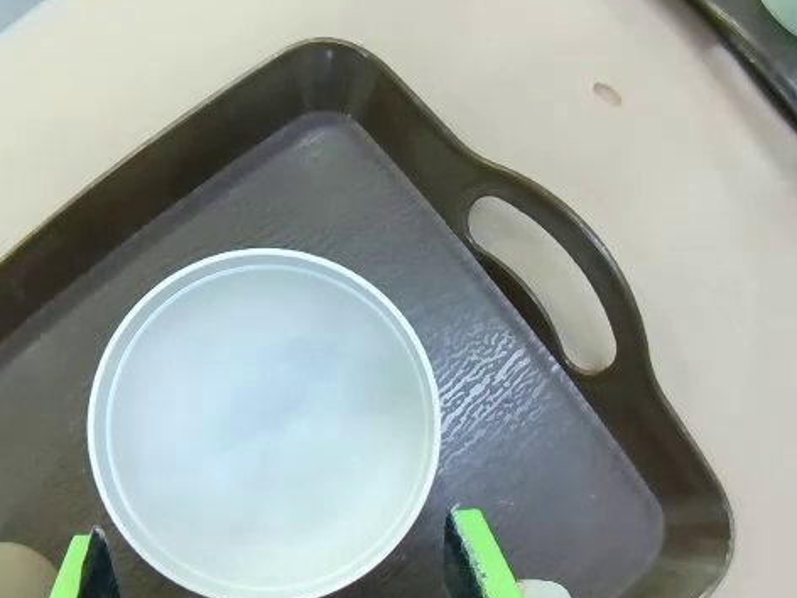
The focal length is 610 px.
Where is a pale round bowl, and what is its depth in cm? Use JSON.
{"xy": [262, 424], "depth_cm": 23.4}
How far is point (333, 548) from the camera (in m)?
0.194
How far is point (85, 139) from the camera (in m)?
0.273
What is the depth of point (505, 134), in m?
0.261
